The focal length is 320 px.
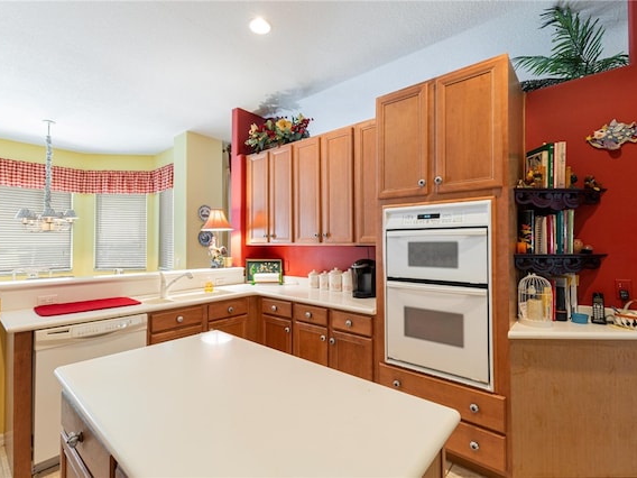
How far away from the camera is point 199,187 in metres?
4.60

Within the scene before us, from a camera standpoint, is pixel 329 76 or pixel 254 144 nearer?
pixel 329 76

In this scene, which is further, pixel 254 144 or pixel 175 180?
pixel 175 180

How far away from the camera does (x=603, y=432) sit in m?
1.64

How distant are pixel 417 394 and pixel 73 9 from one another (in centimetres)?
330

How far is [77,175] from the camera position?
525 cm

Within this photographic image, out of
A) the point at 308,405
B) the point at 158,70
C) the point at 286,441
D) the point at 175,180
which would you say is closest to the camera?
the point at 286,441

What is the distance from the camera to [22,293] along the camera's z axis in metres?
2.28

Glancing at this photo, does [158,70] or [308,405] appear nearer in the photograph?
[308,405]

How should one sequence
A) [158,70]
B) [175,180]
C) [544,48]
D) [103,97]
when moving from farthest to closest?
1. [175,180]
2. [103,97]
3. [158,70]
4. [544,48]

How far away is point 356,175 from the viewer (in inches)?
106

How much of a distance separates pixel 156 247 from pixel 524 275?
210 inches

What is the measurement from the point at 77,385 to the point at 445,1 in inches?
105

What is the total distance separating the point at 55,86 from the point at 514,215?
13.5ft

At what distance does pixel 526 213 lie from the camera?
191 centimetres

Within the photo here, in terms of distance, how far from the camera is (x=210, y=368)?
1.12 meters

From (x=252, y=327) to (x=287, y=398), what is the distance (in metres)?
2.16

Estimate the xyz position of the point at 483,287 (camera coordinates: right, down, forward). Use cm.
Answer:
(92, 27, 177)

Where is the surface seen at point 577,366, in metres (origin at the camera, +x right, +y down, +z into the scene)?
(1.38, 0.68, 1.67)

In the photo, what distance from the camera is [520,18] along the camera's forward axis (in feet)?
6.89

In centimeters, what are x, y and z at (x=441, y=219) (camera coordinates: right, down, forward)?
(75, -12, 193)

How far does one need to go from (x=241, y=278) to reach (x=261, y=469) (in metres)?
3.05

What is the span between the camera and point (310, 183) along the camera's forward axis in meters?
3.00
